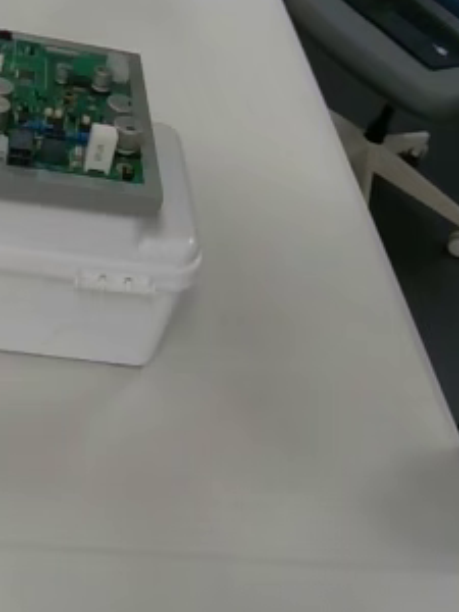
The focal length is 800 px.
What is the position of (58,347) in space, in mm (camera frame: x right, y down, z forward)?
(-112, 28, 516)

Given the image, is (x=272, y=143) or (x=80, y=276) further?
(x=272, y=143)

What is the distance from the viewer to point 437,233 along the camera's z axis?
2.068m

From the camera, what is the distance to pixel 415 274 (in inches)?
75.22

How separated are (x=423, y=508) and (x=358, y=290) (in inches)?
8.24

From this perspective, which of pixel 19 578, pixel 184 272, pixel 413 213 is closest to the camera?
pixel 19 578

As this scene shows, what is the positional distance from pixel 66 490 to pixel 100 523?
1.13 inches

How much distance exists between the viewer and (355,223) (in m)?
0.768

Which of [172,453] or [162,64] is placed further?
[162,64]

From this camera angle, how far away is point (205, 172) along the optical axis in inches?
29.48

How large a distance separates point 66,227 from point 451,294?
1571mm

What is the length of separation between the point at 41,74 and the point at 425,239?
1.646 meters

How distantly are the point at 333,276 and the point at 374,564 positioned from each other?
0.270m

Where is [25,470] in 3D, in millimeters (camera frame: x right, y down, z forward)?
(-121, 98, 463)

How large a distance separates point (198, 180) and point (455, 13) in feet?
4.454

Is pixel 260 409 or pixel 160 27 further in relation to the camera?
pixel 160 27

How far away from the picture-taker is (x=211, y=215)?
0.703 meters

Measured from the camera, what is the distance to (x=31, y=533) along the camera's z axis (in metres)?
0.436

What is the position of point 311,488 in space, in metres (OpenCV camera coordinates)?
(0.052, 0.119, 0.527)

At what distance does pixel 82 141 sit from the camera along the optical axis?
45.2cm

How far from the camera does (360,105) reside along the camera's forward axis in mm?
2119

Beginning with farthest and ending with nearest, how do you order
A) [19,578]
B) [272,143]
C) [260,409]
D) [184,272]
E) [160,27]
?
[160,27] → [272,143] → [260,409] → [184,272] → [19,578]

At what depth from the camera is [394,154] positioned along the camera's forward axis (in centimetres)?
209.0
